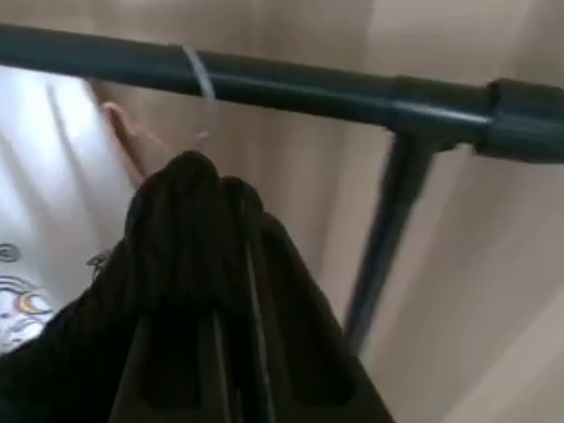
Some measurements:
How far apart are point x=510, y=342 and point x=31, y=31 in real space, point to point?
approx. 0.662 m

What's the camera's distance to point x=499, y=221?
approx. 0.648 m

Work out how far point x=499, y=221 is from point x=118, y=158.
approx. 0.398 m

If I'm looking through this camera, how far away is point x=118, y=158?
approx. 0.606 m

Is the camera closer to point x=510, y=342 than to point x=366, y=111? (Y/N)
N

